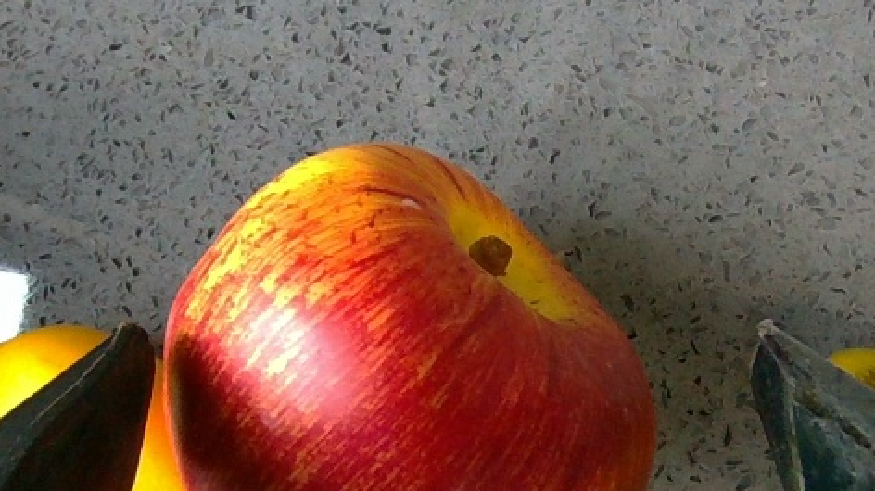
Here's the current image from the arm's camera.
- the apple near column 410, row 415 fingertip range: 2.3 cm
